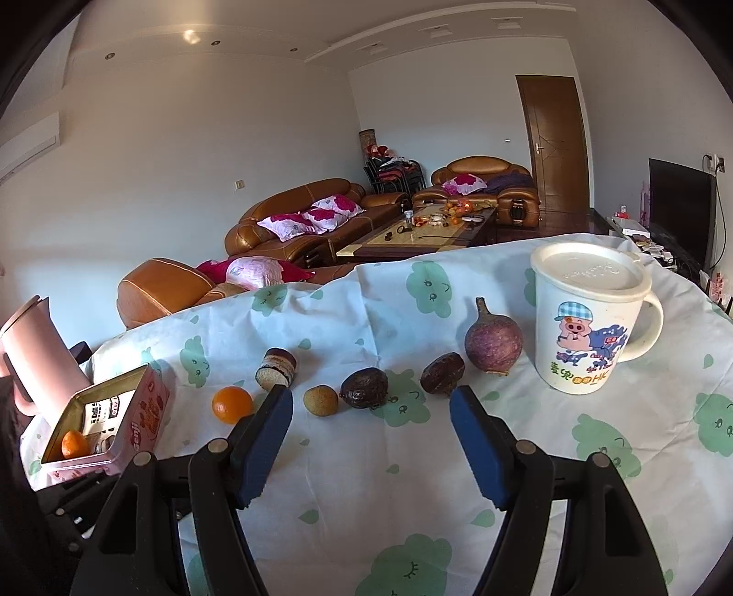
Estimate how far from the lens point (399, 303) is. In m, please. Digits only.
0.27
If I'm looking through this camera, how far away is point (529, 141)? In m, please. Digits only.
2.88
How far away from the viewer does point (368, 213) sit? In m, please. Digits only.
2.94
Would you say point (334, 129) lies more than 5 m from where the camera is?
No
